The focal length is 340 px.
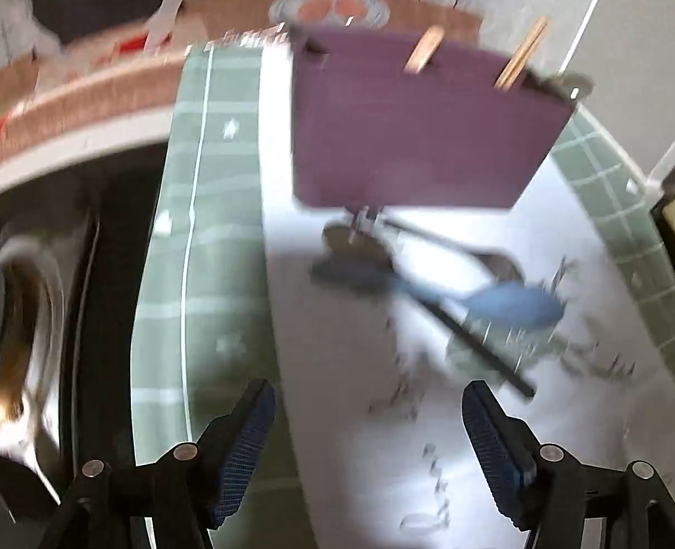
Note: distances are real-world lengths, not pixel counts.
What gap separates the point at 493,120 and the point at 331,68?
10.2 cm

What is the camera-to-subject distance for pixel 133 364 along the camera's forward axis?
0.487 feet

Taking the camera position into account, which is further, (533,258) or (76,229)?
(533,258)

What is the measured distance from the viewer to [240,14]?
0.809 feet

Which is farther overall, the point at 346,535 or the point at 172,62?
the point at 172,62

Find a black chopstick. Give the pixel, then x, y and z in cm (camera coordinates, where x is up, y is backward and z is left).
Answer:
[482,347], at (-4.3, -18.5, -8.5)

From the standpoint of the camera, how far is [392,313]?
0.193 m

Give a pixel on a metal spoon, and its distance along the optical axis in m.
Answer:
[359,245], 0.216 m

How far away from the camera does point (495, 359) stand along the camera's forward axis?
18.1 centimetres

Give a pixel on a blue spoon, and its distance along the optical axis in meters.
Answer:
(509,302), 0.195 meters

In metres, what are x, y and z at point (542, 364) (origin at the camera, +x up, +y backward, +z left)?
(-0.056, -0.181, -0.128)

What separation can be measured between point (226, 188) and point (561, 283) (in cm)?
25.7

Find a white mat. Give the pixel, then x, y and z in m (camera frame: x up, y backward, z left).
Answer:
(453, 444), at (-0.087, -0.152, -0.059)

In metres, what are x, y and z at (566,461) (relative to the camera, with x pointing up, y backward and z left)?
(-0.045, -0.059, -0.055)

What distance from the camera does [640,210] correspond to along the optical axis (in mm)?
247

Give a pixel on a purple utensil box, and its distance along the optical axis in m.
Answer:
(421, 128), 0.180 m

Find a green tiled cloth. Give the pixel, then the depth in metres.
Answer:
(211, 227), 0.206 metres

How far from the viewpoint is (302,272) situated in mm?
201

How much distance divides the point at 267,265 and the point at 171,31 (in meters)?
0.266

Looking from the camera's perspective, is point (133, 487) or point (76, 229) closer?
point (133, 487)

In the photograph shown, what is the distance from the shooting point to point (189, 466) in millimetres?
66

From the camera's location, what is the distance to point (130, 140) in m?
0.263

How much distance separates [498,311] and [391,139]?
123 mm
